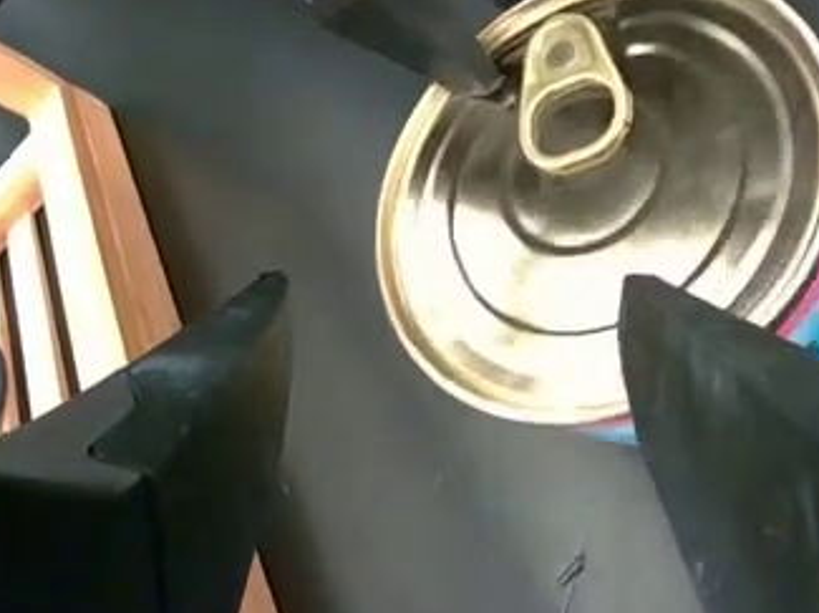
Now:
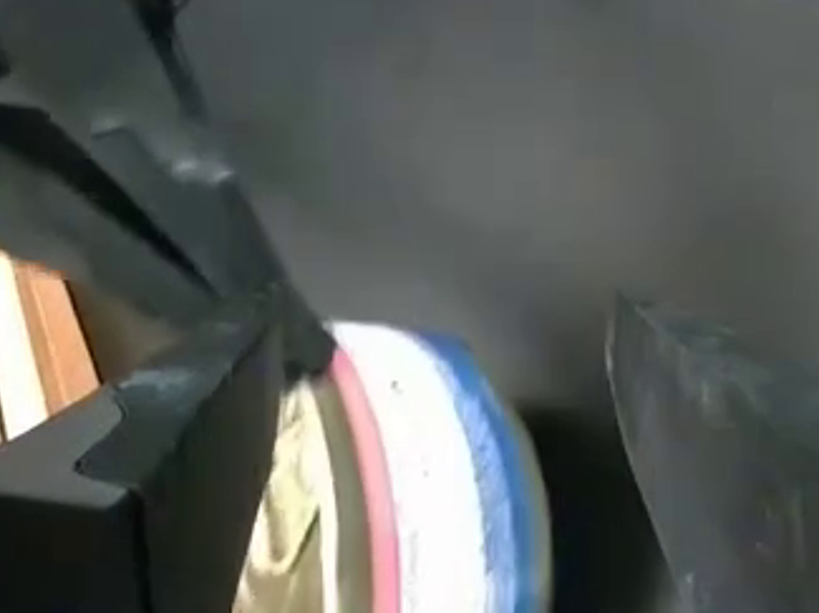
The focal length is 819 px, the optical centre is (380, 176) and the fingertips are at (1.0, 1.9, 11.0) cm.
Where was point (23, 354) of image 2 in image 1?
[74, 190]
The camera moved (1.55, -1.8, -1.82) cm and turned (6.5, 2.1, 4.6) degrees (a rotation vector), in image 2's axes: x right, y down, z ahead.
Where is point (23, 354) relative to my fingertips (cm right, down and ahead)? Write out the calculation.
In image 1: (74, 190)
Lens distortion: small
With the camera's turn undone = (74, 190) rotated by (-6.5, -2.1, -4.6) degrees = (42, 311)
Shift in y = 311 - 354 = -43 px
Pixels from centre = 311 - 176 = 135 px
Depth = (focal length · move down - pixels from centre · move ahead) / shift = (819 · (-1.8) - 135 · (-1.82)) / (-43) = (-1474.2 - (-245.7)) / (-43) = -1228.5 / (-43) = 28.6 cm
Right of the camera = (x - centre x) · depth / focal length = (23 - 380) · 28.6 / 819 = -12.5 cm
Down from the camera = (y - centre y) · depth / focal length = (354 - 176) · 28.6 / 819 = 6.2 cm
Offset = (right, down, depth) - fingertips = (-12.5, 6.2, 28.6) - (1.0, 1.9, 11.0) = (-13.5, 4.3, 17.6) cm
If I closed now, would that point be between the fingertips? no
